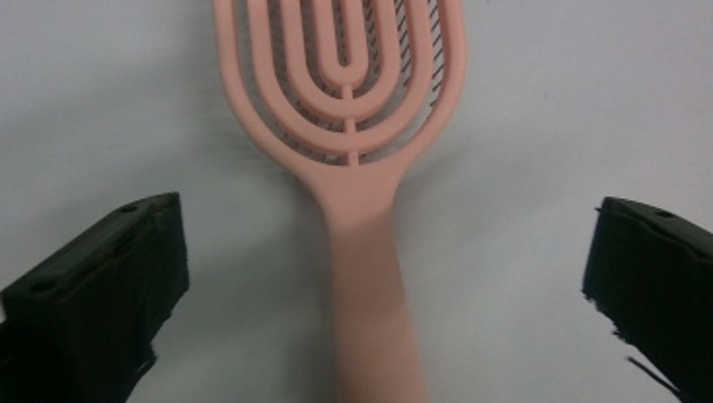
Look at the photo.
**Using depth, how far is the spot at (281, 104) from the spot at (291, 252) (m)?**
About 0.054 m apart.

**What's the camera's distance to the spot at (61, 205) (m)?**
The camera is 0.140 m from the spot at (61, 205).

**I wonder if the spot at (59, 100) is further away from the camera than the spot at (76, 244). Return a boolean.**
true

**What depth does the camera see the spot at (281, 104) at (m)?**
It's 0.121 m away.

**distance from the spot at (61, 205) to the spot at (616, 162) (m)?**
The distance is about 0.205 m.

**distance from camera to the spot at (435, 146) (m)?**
Roughly 0.159 m.

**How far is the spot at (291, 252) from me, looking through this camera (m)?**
Looks like 0.149 m.

